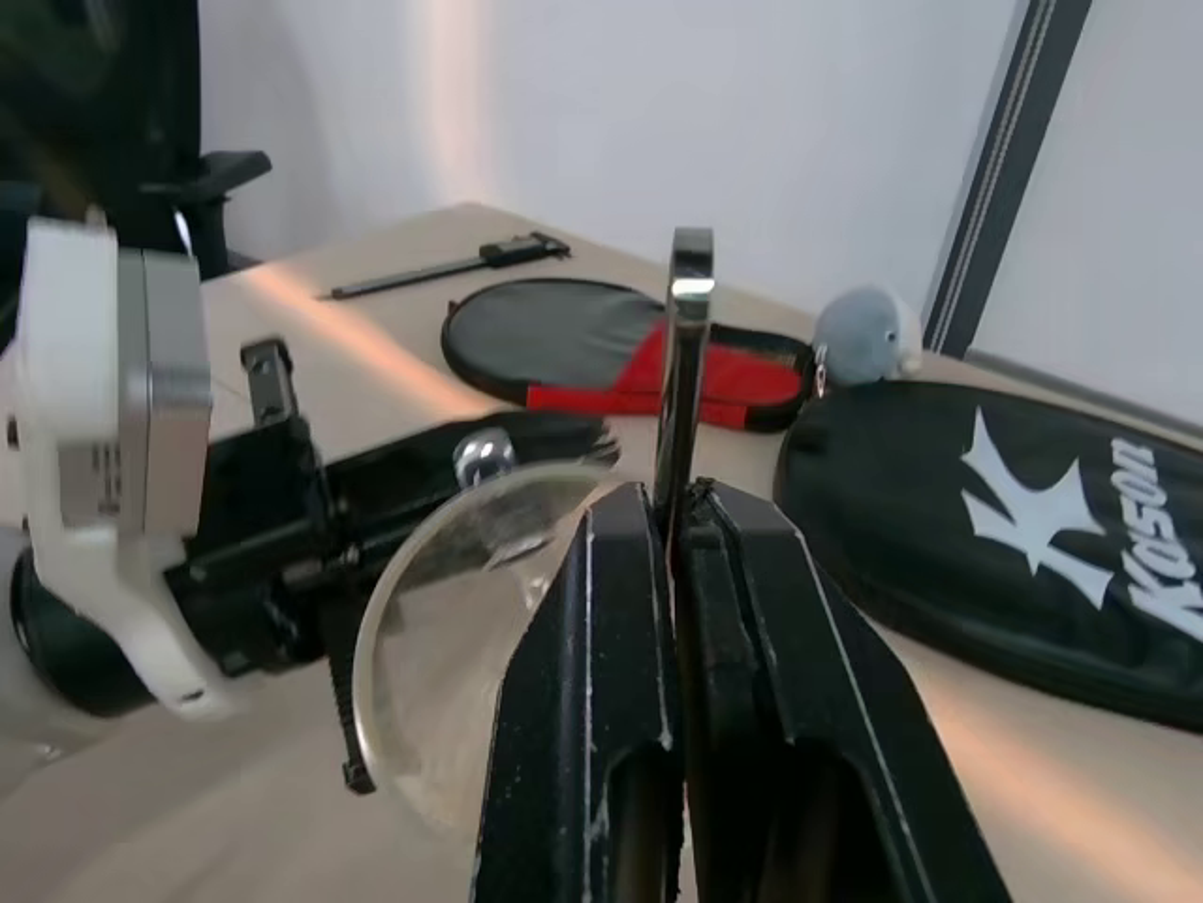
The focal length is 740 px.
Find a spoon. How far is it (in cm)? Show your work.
Location: (687, 358)
Edges: (670, 535), (695, 228)
Size in the image = sqrt((695 - 670)^2 + (535 - 228)^2) = 308 px
True size ≈ 3.3 cm
Distance = focal length * true size / size in the image = 740 * 3.3 / 308 = 7.9 cm
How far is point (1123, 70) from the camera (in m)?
0.59
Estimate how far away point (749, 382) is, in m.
0.49
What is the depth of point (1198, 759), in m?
0.30
